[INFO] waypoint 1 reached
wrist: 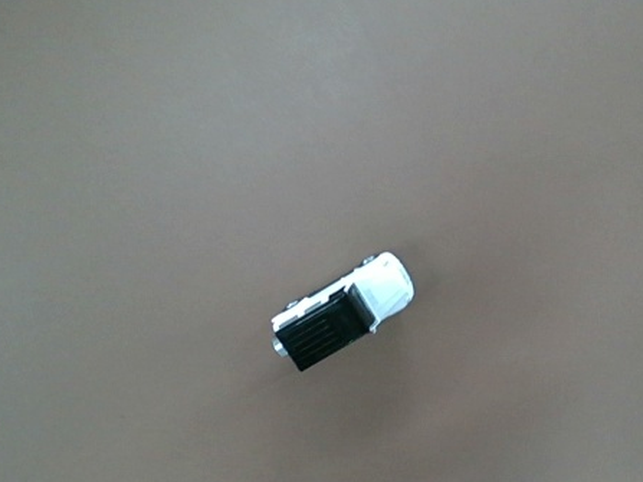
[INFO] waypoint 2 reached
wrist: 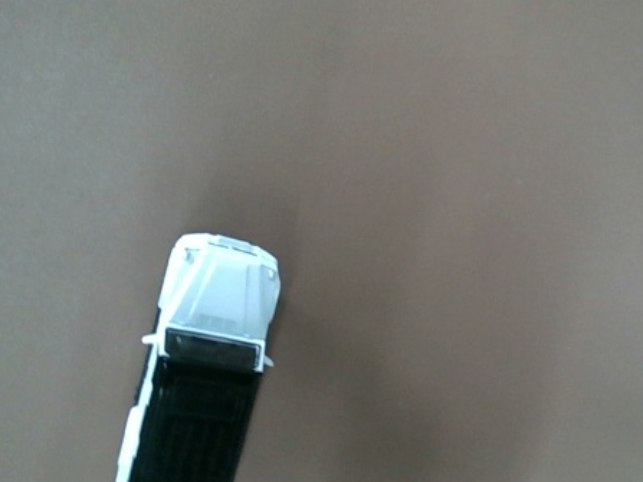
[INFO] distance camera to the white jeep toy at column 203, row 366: 23.0 centimeters
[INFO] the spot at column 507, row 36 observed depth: 31.0 centimeters
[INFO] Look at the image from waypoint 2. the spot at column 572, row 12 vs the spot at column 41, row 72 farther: the spot at column 572, row 12
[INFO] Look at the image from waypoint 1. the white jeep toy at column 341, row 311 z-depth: 45.8 centimeters
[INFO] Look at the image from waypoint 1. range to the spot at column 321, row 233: 50.4 centimeters
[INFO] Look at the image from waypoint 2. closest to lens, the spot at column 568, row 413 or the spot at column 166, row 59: the spot at column 166, row 59
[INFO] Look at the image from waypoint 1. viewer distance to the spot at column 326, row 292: 48.9 centimeters
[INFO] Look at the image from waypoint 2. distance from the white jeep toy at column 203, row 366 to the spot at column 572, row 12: 28.1 centimeters
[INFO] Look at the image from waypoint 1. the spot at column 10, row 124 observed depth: 49.6 centimeters
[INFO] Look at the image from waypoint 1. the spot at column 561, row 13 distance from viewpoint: 46.8 centimeters
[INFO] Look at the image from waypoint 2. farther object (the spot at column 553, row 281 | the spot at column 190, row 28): the spot at column 553, row 281
